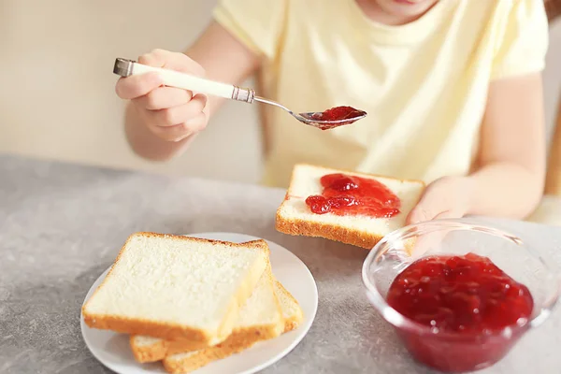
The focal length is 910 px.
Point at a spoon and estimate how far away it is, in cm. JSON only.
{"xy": [238, 93], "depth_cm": 59.9}
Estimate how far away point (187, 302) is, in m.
0.52
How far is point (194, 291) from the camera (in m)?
0.53
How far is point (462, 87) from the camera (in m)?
0.74
